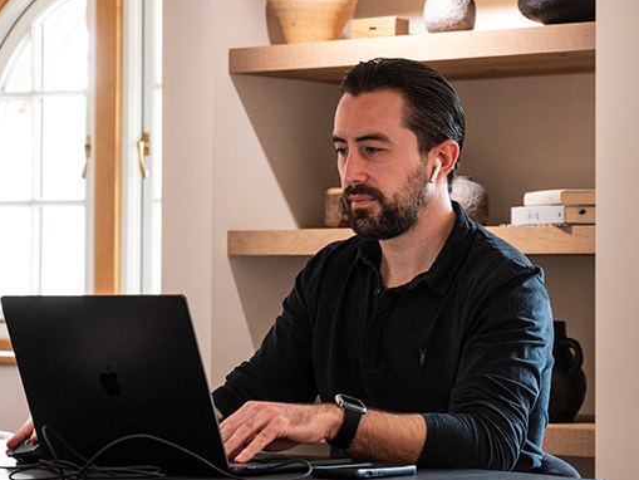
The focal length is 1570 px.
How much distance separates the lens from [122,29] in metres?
5.15

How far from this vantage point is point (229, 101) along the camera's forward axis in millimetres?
4214

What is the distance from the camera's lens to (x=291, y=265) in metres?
4.40

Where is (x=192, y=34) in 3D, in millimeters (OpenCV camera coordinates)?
(-337, -546, 4212)

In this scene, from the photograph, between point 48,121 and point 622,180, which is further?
point 48,121

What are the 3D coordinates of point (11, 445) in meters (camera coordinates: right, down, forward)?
(-0.47, 0.32, 2.43)

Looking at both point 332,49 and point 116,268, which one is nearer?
point 332,49

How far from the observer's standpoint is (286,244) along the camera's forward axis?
408cm

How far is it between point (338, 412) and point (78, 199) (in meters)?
3.32

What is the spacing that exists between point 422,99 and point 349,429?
76cm

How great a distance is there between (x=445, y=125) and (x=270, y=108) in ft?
5.30

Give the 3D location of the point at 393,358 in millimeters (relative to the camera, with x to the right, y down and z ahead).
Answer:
(122, 196, 2590)

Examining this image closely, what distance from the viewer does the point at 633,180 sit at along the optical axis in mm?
3479

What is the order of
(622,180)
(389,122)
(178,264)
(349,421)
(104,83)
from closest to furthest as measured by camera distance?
(349,421) → (389,122) → (622,180) → (178,264) → (104,83)

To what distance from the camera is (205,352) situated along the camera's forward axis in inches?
163

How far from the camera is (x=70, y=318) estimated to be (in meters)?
2.18

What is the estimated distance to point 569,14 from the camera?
3754 mm

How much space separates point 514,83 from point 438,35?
0.41 m

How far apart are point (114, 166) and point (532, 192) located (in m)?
1.75

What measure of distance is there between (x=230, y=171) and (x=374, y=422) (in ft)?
6.75

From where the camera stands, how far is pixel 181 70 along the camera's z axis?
4.24 meters

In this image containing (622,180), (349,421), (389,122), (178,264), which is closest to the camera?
(349,421)

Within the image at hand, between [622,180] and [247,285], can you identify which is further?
[247,285]
